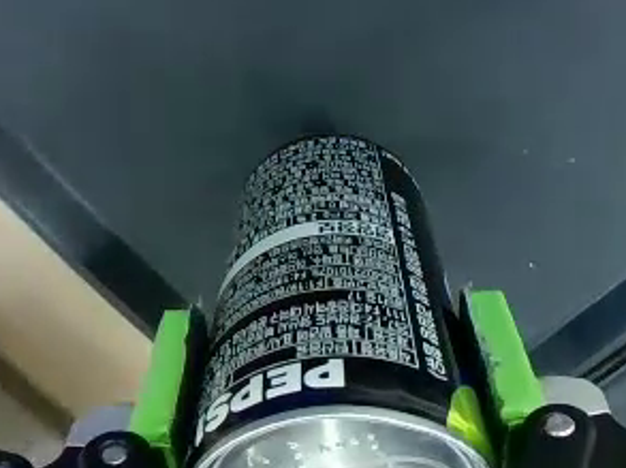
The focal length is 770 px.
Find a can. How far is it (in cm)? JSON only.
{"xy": [336, 462], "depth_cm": 10.2}
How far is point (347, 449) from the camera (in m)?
0.101
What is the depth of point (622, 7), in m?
0.219
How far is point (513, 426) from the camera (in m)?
0.104
